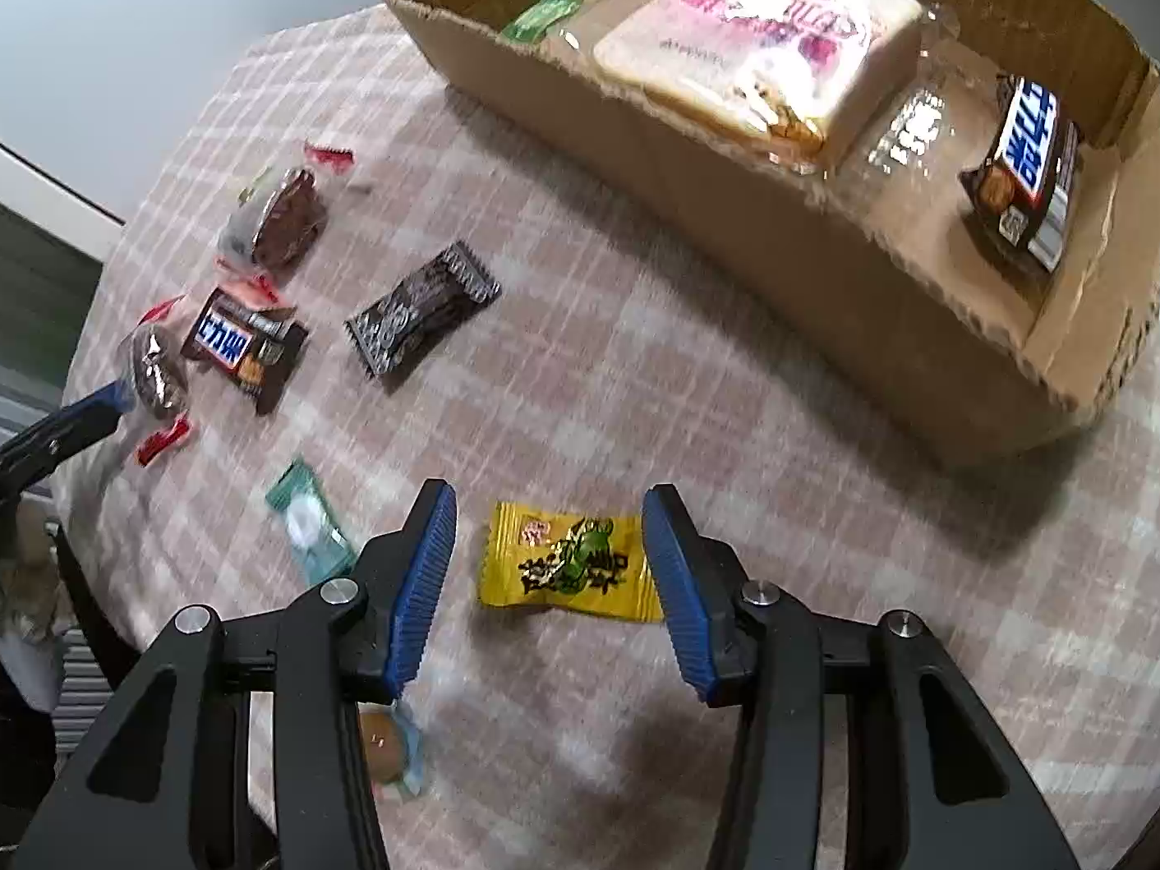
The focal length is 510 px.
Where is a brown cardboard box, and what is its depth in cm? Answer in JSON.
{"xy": [963, 393], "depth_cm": 6.9}
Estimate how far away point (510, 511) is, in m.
0.13
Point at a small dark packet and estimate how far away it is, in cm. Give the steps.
Location: (452, 286)
Edges: (359, 354), (482, 264)
Apparent size = √((482 − 359)² + (354 − 264)²) = 152 px
True size ≈ 5.1 cm
Depth = focal length × true size / apparent size = 510 × 5.1 / 152 = 17.1 cm
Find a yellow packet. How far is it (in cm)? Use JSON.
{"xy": [543, 557], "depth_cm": 12.2}
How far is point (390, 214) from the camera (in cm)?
19.4
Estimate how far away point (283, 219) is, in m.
0.19
